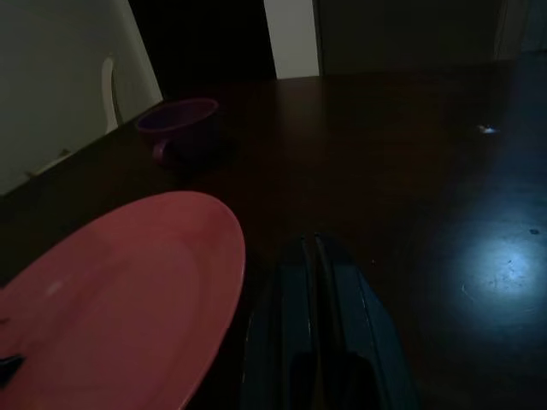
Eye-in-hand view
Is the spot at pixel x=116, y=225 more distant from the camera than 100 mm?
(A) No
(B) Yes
B
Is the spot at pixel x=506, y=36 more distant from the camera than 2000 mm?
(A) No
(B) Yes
A
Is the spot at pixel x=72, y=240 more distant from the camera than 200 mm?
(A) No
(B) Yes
B
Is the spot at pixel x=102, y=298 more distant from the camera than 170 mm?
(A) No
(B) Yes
B
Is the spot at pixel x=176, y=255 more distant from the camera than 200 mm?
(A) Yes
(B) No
A
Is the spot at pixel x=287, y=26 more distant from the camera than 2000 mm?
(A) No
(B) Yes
A
